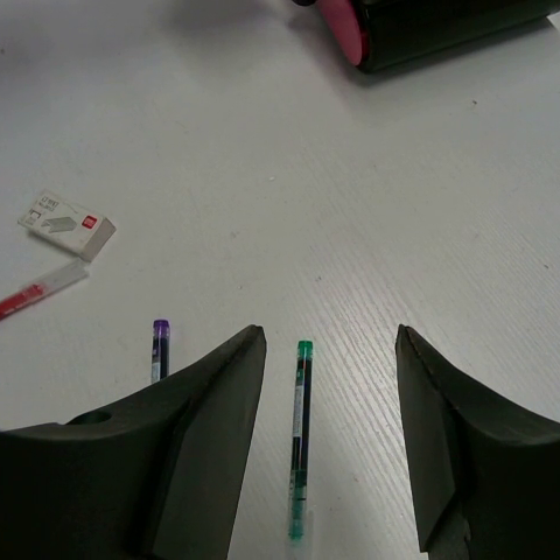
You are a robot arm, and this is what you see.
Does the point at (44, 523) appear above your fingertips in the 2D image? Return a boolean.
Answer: false
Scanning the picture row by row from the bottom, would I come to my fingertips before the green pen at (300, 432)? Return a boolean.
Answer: false
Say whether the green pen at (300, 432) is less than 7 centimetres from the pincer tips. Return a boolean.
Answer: false
